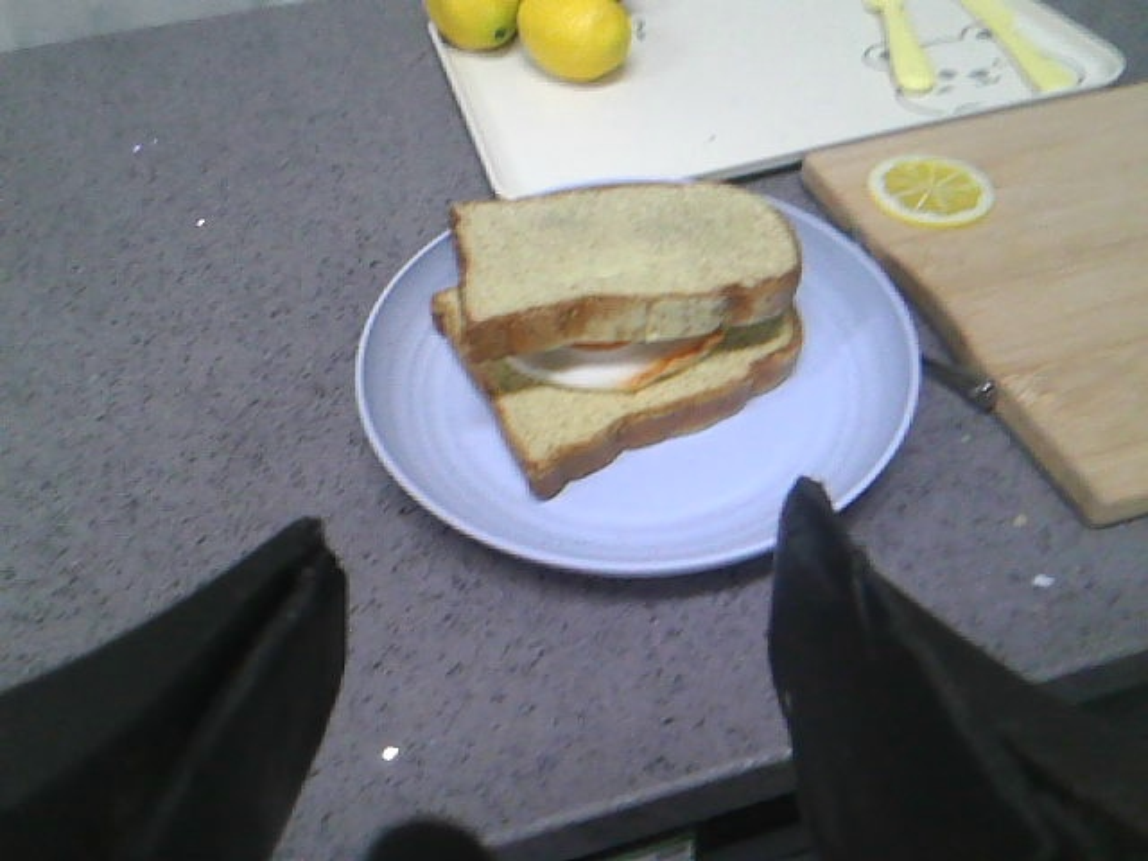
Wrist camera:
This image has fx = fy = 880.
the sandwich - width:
15.0 cm
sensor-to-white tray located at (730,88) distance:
54.5 cm
